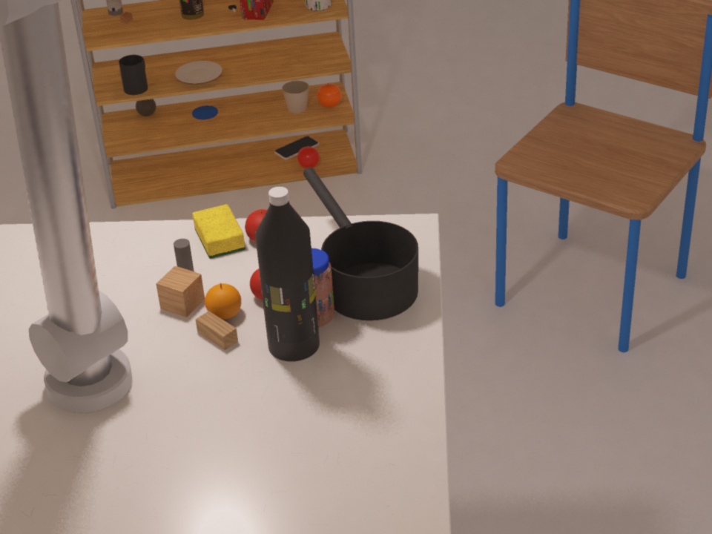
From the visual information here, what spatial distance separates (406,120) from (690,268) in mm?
1212

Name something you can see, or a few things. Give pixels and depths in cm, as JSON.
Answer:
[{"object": "bottle", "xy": [287, 280], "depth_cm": 209.6}, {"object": "cylinder", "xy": [183, 254], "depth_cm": 236.9}]

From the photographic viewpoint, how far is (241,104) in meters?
4.32

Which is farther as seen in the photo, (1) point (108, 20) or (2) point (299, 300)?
(1) point (108, 20)

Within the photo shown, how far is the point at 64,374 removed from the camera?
6.814 feet

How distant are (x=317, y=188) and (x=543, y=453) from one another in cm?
115.4

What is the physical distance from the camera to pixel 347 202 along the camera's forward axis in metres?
4.17

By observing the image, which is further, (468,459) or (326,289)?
(468,459)

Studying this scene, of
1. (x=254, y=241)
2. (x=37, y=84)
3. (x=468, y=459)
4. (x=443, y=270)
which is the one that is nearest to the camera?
(x=37, y=84)

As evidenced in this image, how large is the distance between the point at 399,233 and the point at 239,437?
0.50 m

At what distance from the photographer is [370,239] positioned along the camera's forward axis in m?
2.37

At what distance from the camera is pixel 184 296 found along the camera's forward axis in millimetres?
2281

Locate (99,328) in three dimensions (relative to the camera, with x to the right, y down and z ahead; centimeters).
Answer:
(-40.6, 9.8, 207.5)

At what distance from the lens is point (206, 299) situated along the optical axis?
2275 millimetres

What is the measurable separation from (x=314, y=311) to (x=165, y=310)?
310mm

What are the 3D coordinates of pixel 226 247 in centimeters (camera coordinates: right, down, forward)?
(-24.1, -3.7, 244.1)

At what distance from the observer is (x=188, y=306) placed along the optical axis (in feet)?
7.55

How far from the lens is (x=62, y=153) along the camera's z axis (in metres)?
1.84
